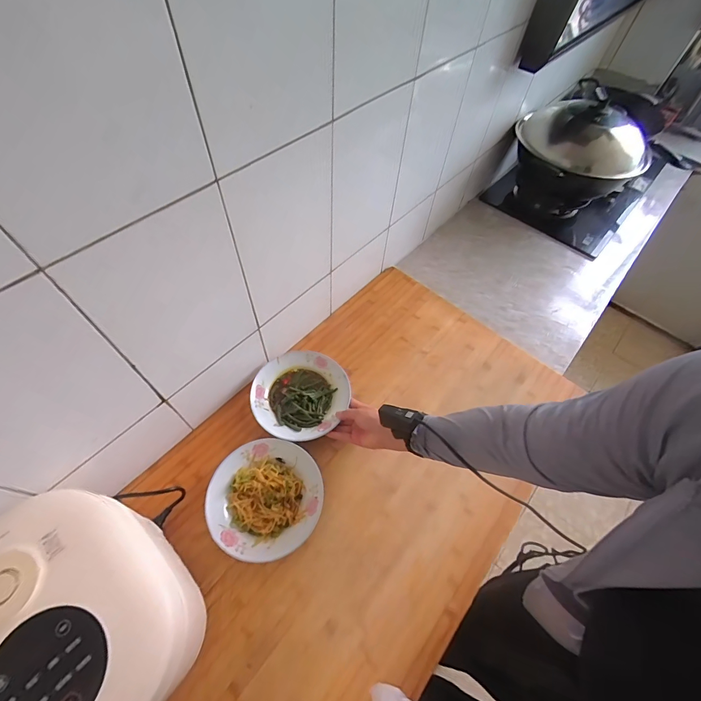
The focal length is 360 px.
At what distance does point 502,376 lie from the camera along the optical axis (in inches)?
32.48

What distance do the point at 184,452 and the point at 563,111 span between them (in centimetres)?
136.5

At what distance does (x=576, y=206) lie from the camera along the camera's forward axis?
1.197 metres

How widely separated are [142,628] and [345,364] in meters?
0.542

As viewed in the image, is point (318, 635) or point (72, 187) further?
point (318, 635)

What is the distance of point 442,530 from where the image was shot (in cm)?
63.2

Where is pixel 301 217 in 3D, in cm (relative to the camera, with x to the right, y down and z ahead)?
(-8.6, -23.3, 63.1)

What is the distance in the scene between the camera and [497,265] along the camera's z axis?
3.535ft

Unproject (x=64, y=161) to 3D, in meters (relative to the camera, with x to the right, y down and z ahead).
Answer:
(-0.283, -0.187, 0.355)

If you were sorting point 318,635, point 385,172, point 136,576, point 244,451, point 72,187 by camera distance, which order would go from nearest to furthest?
1. point 72,187
2. point 136,576
3. point 318,635
4. point 244,451
5. point 385,172

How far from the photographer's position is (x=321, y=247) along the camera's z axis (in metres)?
0.705

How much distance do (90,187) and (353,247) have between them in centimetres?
64.2

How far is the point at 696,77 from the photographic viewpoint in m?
1.557

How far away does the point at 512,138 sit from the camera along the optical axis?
3.854 ft

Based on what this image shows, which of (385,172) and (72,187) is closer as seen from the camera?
(72,187)

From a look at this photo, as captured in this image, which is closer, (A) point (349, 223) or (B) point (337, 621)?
(B) point (337, 621)

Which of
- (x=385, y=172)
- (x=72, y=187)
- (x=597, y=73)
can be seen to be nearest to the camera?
(x=72, y=187)

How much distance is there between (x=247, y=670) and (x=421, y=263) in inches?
37.94

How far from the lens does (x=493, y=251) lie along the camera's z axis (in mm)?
1115

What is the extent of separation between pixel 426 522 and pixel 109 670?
468mm

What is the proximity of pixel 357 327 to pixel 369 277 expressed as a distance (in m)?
0.203

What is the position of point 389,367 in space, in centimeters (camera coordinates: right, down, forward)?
(8.9, 3.9, 81.1)

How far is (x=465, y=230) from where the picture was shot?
1.141m
